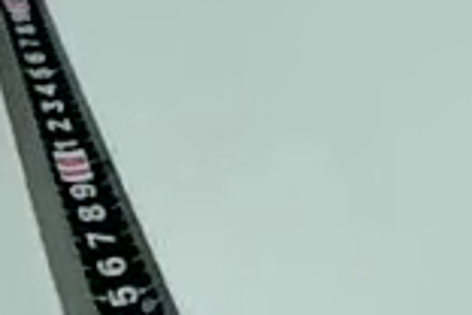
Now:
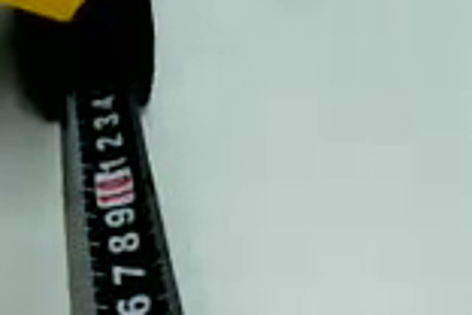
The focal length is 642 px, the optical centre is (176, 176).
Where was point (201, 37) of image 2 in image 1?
out of view
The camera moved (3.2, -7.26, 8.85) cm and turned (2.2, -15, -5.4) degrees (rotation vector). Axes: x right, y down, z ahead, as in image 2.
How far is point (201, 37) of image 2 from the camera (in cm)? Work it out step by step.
Same point in image 1: out of view, so can't triangulate
Depth by eye ~ 26.0 cm
